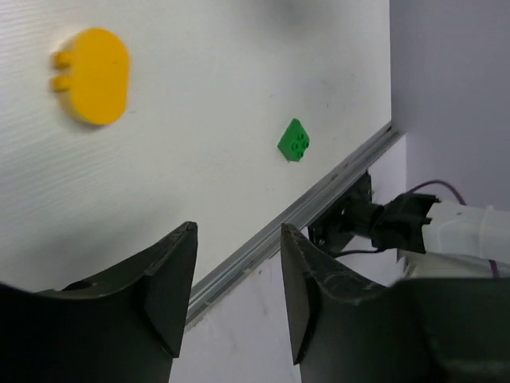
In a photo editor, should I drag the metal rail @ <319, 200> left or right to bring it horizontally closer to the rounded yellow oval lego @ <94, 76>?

Left

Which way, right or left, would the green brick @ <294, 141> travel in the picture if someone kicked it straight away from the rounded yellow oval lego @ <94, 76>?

Right

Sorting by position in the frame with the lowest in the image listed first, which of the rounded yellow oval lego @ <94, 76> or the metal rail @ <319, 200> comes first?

The metal rail

